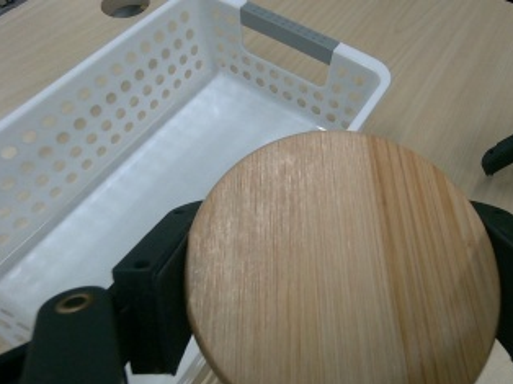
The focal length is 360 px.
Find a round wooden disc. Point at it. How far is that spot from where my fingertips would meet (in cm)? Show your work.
Where the fingertips would meet: at (334, 219), depth ≈ 11.4 cm
Round wooden disc: at (343, 275), depth ≈ 6.5 cm
Forward = object depth - fingertip depth = 6.5 - 11.4 = -4.9 cm
Right of the fingertips ≈ -0.2 cm
Down from the fingertips ≈ 0.7 cm
Straight-line distance = √(forward² + right² + down²) = √((-4.9)² + (-0.2)² + 0.7²) = 5.0 cm
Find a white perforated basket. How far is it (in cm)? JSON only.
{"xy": [115, 151], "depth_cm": 27.3}
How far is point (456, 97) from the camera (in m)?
0.33
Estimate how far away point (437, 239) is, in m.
0.07
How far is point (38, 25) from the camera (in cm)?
34.5
